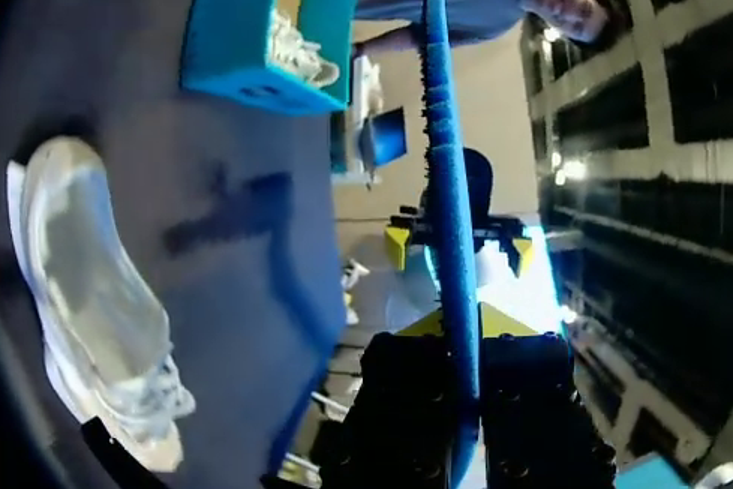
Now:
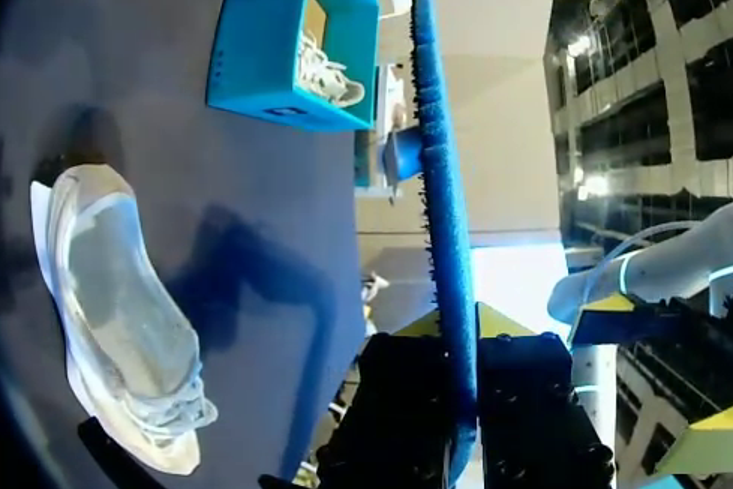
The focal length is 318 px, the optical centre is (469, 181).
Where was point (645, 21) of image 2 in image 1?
[622, 6]
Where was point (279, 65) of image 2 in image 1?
[252, 41]
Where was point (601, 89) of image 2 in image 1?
[578, 73]
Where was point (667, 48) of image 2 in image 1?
[645, 33]
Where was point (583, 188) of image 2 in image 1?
[561, 172]
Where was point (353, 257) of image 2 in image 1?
[331, 244]
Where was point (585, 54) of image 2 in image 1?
[561, 39]
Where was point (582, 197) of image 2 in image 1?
[560, 181]
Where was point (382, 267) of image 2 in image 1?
[361, 255]
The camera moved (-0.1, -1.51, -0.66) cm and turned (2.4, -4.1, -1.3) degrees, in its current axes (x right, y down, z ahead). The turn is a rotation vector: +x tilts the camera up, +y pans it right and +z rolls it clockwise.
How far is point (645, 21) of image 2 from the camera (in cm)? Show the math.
In image 1: (622, 6)
Lens distortion: too large to triangulate
Depth by eye: about 380.3 cm
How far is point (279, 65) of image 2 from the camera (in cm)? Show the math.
In image 1: (252, 41)
Lens distortion: too large to triangulate
Depth by eye: about 28.7 cm
